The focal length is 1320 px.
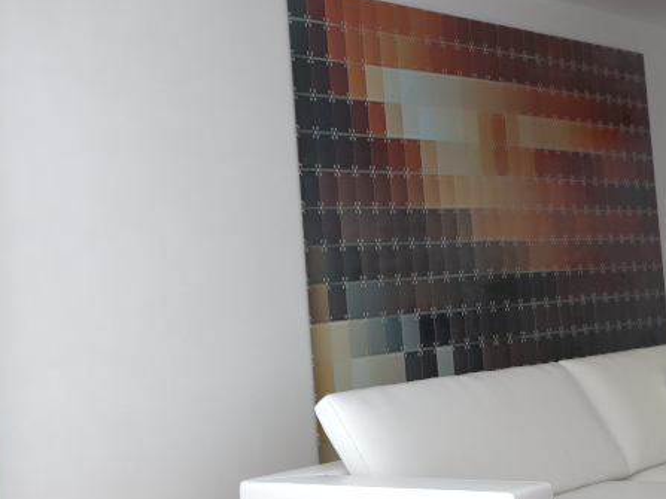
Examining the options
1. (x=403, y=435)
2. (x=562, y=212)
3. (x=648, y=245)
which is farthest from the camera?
(x=648, y=245)

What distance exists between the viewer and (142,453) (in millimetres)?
4256

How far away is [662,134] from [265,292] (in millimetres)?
3224

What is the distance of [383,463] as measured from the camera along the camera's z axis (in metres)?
3.88

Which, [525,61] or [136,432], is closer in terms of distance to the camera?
[136,432]

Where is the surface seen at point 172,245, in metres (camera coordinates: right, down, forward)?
(-0.54, -0.02, 4.42)

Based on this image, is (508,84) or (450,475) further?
(508,84)

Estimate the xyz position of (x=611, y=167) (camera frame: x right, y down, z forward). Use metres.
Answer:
(1.41, -0.41, 6.65)

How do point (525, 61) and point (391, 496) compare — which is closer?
point (391, 496)

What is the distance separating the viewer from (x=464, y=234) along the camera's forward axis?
18.5 ft

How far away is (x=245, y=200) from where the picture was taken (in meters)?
4.70

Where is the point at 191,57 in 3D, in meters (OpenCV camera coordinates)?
(-0.49, -0.67, 4.56)

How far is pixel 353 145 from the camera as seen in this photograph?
5.16m

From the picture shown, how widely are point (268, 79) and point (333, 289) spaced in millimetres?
824

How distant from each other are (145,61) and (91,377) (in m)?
1.07

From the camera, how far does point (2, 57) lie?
3973 millimetres

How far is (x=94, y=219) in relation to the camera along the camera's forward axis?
419 cm

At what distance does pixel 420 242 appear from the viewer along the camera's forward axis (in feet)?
17.8

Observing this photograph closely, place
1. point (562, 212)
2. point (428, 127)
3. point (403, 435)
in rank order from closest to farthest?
point (403, 435)
point (428, 127)
point (562, 212)

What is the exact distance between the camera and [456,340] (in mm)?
5545

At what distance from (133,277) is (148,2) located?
3.07 ft

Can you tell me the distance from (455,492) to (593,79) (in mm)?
3664

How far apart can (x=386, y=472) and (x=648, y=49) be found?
397cm
